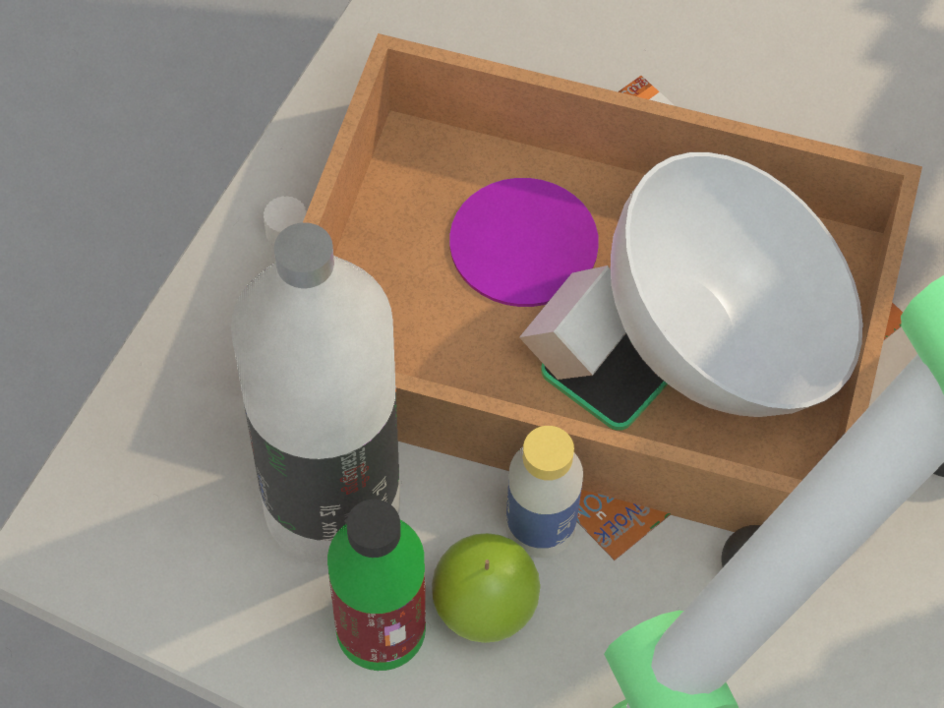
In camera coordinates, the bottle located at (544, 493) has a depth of 121 cm.
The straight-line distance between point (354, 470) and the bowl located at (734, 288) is 33 cm.
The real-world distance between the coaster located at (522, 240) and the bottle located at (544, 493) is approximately 24 cm.
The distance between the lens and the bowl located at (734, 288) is 136 cm.
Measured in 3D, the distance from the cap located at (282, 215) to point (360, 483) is 26 cm.
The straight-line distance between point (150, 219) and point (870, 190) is 113 cm.
